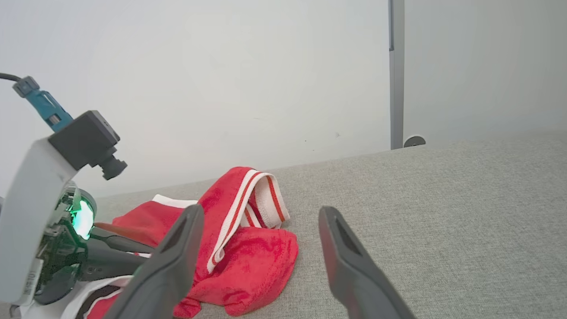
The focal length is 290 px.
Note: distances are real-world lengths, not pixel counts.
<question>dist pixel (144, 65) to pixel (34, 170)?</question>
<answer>Roughly 41.8 cm in a straight line.</answer>
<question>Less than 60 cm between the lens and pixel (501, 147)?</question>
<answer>yes</answer>
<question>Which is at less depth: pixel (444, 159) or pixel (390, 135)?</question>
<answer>I'd say pixel (444, 159).</answer>
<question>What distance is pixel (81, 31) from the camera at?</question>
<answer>Maybe 48.9 cm.</answer>
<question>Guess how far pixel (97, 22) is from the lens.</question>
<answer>48.3 cm, roughly.</answer>
